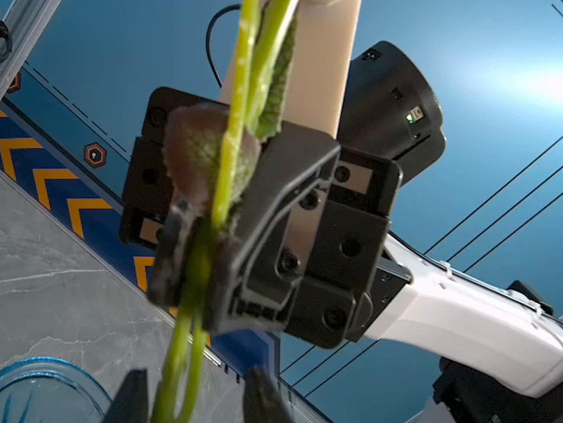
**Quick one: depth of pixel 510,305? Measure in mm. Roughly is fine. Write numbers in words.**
Three hundred seventy-two millimetres

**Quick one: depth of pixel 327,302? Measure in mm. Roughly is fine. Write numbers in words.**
One hundred fifty-nine millimetres

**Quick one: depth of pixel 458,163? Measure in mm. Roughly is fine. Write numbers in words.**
Seven hundred nine millimetres

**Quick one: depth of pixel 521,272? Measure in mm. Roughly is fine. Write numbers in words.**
Seven hundred ninety-seven millimetres

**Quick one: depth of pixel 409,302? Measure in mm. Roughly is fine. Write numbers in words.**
Two hundred ninety-nine millimetres

